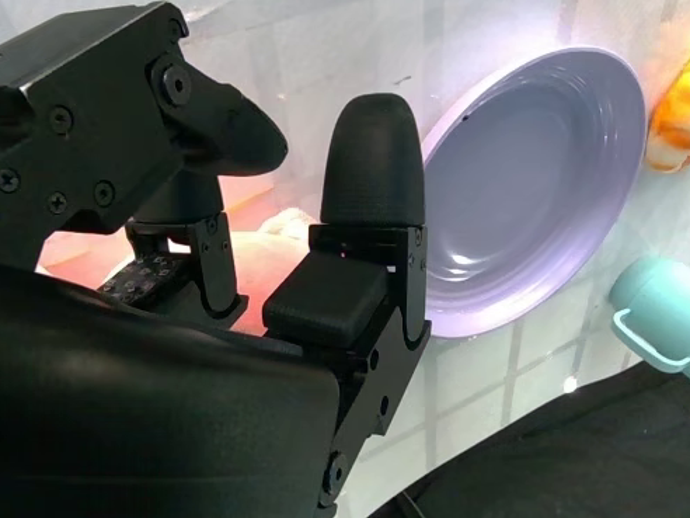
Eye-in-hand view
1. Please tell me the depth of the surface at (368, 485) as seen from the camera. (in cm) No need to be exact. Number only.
49
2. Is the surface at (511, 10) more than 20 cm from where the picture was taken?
Yes
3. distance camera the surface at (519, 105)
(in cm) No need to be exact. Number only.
32
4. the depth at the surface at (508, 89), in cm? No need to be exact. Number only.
30
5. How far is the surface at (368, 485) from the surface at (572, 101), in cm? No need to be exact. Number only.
36
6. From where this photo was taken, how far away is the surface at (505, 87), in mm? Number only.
302
